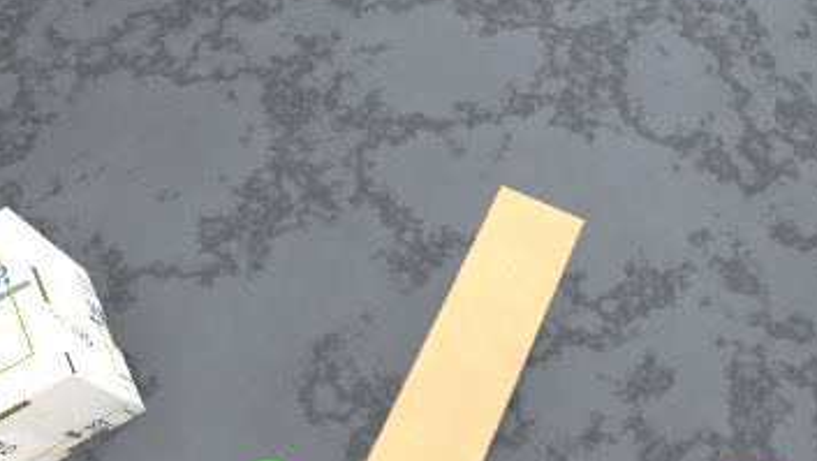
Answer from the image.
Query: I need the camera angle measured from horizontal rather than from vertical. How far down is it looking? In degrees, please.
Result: 67
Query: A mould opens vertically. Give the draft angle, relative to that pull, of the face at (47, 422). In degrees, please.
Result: 0
